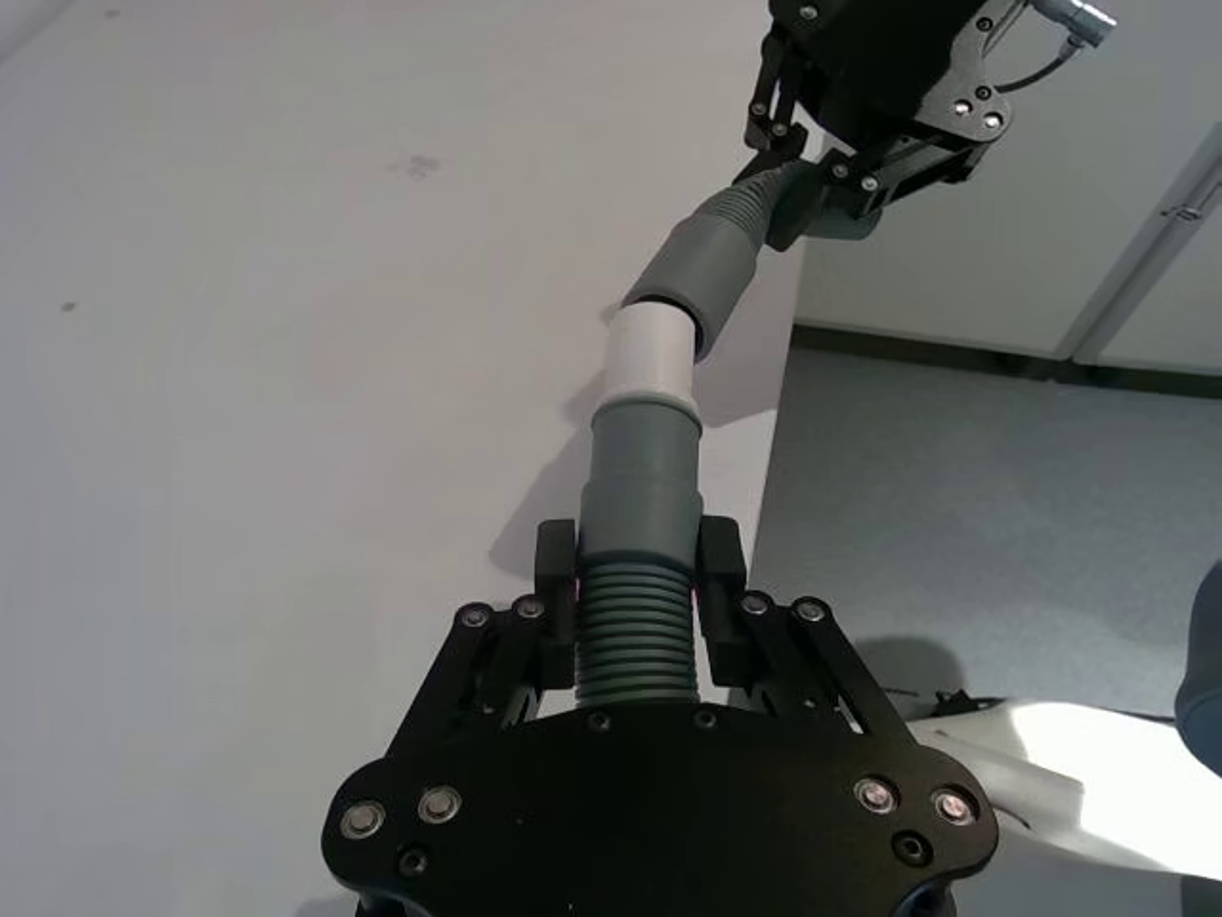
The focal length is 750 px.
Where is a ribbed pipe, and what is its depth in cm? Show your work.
Position in the image: (634, 616)
Edge pixels: (579, 635), (692, 629)
Apparent size = sqrt((692 - 579)^2 + (635 - 629)^2) = 113 px
True size ≈ 2.4 cm
Distance from the camera = focal length * true size / apparent size = 750 * 2.4 / 113 = 15.9 cm
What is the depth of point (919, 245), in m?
1.08
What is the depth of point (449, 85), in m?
0.43
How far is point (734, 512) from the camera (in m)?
0.29
